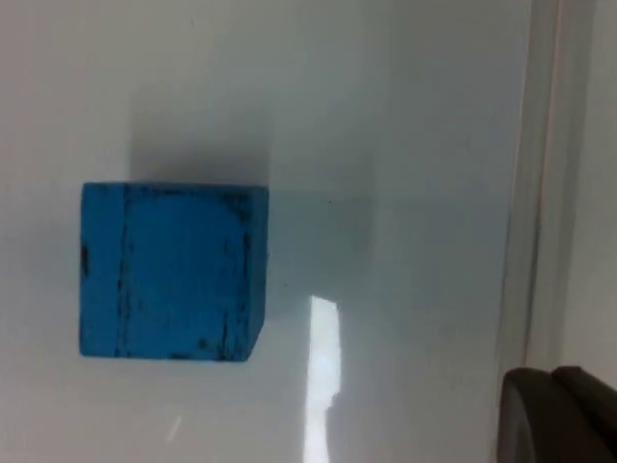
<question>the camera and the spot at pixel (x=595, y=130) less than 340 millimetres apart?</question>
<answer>Yes.</answer>
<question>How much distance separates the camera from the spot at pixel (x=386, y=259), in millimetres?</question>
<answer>Close to 221 millimetres.</answer>
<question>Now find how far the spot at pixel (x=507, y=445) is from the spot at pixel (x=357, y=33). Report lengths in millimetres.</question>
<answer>Approximately 152 millimetres.</answer>
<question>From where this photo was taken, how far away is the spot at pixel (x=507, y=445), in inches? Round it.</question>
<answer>Somewhere near 5 inches.</answer>
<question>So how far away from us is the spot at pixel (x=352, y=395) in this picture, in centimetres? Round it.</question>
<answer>Estimated at 22 centimetres.</answer>
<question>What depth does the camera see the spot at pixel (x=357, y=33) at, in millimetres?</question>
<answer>It's 219 millimetres away.</answer>
